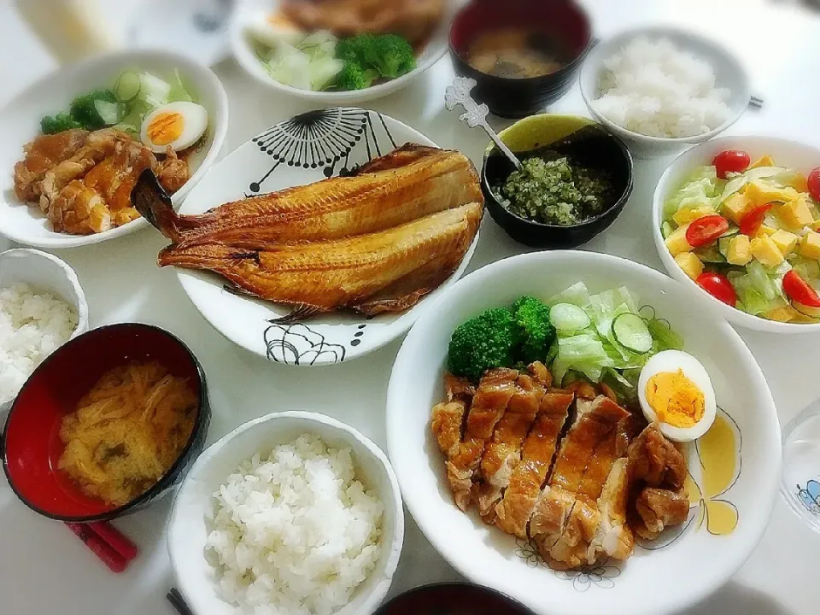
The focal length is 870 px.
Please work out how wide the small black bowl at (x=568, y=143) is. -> 10.4 cm
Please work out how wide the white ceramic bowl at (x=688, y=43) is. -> 12.2 cm
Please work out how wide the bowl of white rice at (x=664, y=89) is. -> 12.1 cm
